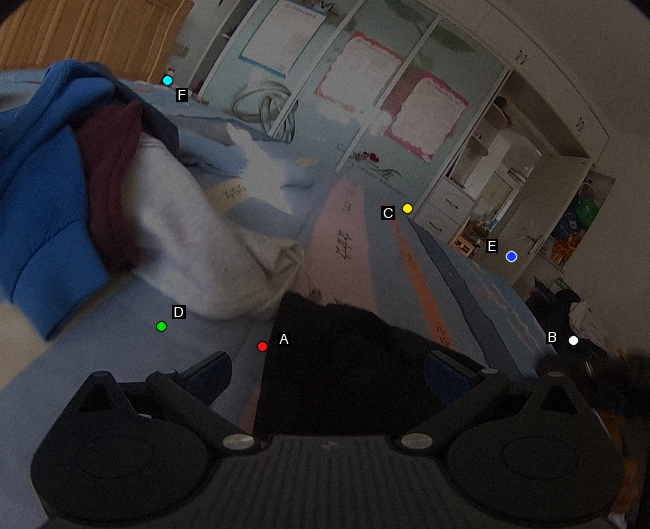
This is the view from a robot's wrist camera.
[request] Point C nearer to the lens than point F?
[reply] No
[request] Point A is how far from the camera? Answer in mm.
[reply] 243
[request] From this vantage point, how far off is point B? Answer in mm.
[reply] 1300
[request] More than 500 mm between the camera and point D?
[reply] No
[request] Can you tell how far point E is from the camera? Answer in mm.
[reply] 2562
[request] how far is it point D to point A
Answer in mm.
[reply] 84
